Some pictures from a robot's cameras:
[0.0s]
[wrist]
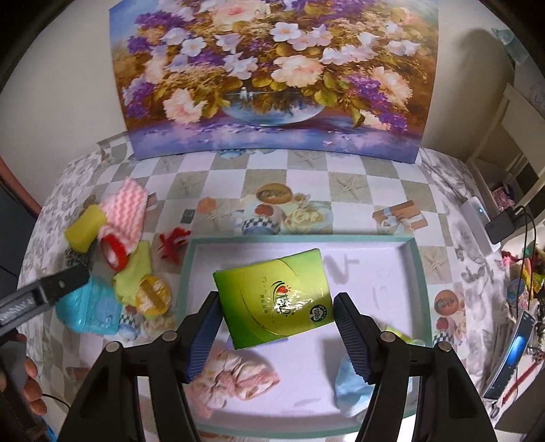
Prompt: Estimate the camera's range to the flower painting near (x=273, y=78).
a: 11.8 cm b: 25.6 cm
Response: b

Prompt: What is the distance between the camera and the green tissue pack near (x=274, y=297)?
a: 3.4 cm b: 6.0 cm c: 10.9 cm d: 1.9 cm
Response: c

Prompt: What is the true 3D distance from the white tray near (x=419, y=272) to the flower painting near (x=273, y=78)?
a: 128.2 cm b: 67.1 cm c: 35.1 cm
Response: c

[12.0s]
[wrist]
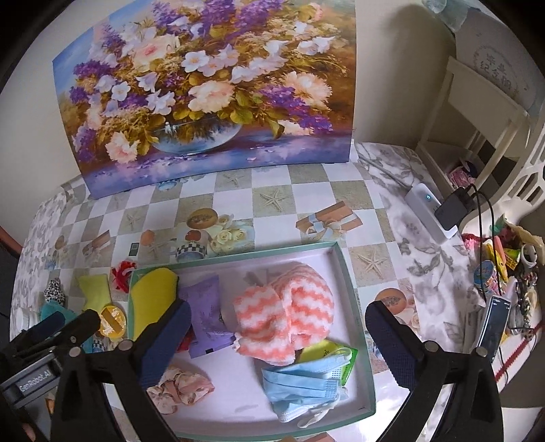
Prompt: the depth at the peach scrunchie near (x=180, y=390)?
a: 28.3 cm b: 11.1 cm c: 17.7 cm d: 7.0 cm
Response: c

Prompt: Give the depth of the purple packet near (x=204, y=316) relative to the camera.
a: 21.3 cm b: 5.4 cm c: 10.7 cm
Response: a

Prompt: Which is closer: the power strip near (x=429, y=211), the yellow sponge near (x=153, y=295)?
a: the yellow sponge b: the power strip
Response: a

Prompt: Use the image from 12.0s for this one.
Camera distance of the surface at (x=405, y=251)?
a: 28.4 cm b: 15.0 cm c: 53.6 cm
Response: a

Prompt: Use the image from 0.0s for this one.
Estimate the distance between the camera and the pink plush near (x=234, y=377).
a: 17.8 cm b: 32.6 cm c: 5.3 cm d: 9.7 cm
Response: a

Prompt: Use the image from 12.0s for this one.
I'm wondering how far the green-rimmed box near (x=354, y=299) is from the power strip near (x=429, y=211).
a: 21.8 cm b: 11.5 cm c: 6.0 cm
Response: a

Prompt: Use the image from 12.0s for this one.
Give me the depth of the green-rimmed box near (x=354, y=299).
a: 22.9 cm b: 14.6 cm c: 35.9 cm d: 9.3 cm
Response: a

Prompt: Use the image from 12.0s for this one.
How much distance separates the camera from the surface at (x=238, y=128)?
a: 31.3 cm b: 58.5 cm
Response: a

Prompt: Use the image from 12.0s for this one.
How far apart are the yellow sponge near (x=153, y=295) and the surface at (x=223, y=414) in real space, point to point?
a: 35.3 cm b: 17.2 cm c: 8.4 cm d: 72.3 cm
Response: b

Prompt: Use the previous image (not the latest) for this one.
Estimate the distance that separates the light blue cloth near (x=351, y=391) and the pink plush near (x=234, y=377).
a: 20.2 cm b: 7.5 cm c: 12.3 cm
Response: c

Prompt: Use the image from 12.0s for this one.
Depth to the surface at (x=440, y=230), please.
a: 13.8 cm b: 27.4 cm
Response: b

